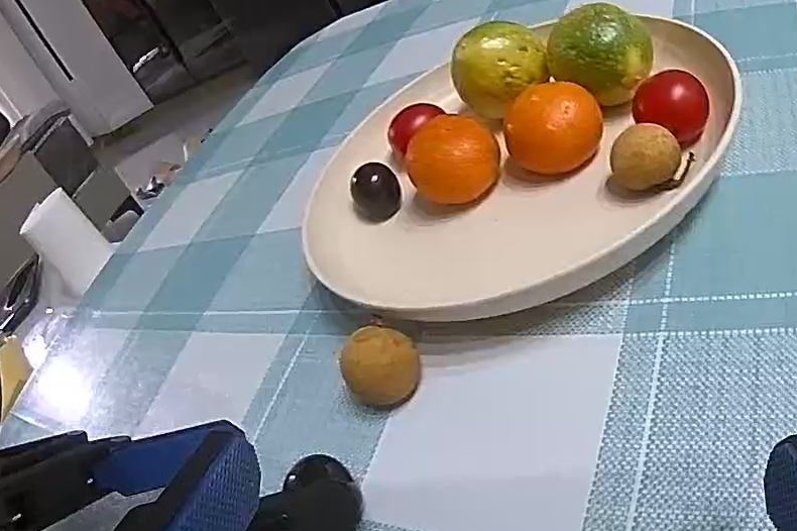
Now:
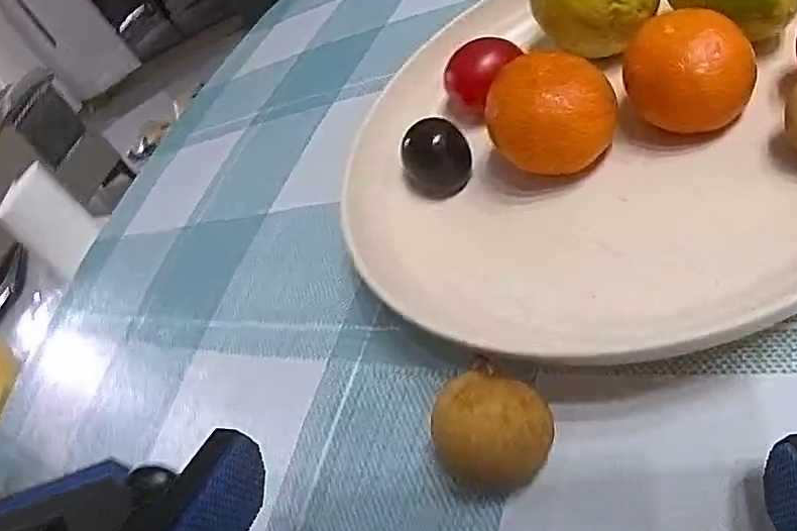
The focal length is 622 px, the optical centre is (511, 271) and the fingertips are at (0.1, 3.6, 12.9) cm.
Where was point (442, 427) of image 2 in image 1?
[344, 357]
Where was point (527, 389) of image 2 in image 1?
[399, 333]
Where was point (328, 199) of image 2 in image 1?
[299, 223]
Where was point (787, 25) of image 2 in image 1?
[638, 90]
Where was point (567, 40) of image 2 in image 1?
[477, 106]
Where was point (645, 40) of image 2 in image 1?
[518, 106]
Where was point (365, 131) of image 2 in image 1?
[326, 173]
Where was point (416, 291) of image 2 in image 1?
[352, 282]
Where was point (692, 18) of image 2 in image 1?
[552, 89]
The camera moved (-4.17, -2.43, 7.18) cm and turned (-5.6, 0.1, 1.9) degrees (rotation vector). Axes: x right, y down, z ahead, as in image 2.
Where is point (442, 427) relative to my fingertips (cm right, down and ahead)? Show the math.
Match in image 1: (344, 357)
Lens distortion: small
Without the rotation = (344, 357) rotated by (5.6, -0.1, -1.9) degrees = (346, 301)
Parallax in y = 301 − 427 = -126 px
Pixels from centre = 301 − 271 = 30 px
Depth = (focal length × move down − pixels from centre × move ahead) / parallax = (622 × (-2.43) − 30 × 7.18) / (-126) = (-1511.46 − 215.4) / (-126) = -1726.86 / (-126) = 13.7 cm
Right of the camera = (x − centre x) × depth / focal length = (442 − 511) × 13.7 / 622 = -1.5 cm
Down from the camera = (y − centre y) × depth / focal length = (427 − 271) × 13.7 / 622 = 3.4 cm
From the fingertips = (right, down, depth) − fingertips = (-1.5, 3.4, 13.7) − (0.1, 3.6, 12.9) = (-1.6, -0.2, 0.8) cm
Between the fingers? maybe
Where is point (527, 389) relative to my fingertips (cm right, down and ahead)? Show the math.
Match in image 1: (399, 333)
Lens distortion: small
Without the rotation = (399, 333) rotated by (5.6, -0.1, -1.9) degrees = (400, 276)
Parallax in x = 400 − 527 = -127 px
Pixels from centre = 400 − 511 = -111 px
Depth = (focal length × move right − pixels from centre × move ahead) / parallax = (622 × (-4.17) − (-111) × 7.18) / (-127) = (-2593.74 − (-796.98)) / (-127) = -1796.76 / (-127) = 14.1 cm
Right of the camera = (x − centre x) × depth / focal length = (527 − 511) × 14.1 / 622 = 0.4 cm
Down from the camera = (y − centre y) × depth / focal length = (389 − 271) × 14.1 / 622 = 2.7 cm
From the fingertips = (right, down, depth) − fingertips = (0.4, 2.7, 14.1) − (0.1, 3.6, 12.9) = (0.3, -0.9, 1.2) cm
Between the fingers? maybe
